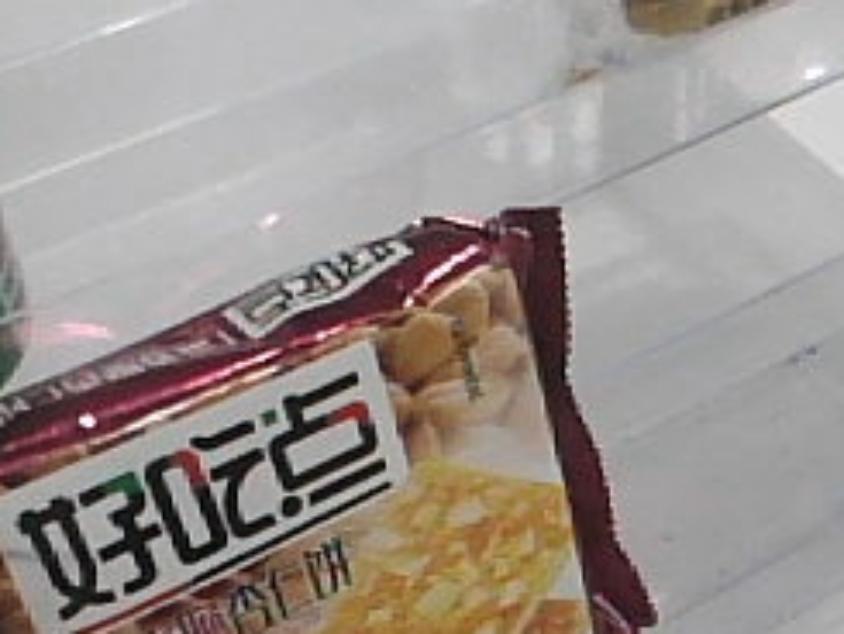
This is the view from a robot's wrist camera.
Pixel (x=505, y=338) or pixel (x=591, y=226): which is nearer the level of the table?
The one that's lower is pixel (x=591, y=226).
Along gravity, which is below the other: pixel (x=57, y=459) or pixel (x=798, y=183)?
The one that's lower is pixel (x=798, y=183).
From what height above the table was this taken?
The lens's height over the table is 362 mm.
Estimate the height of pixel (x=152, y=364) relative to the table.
Pixel (x=152, y=364) is 125 mm above the table.
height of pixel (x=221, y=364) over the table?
Measured up from the table, pixel (x=221, y=364) is at 127 mm.
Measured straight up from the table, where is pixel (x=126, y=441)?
Relative to the table, the height of pixel (x=126, y=441) is 125 mm.
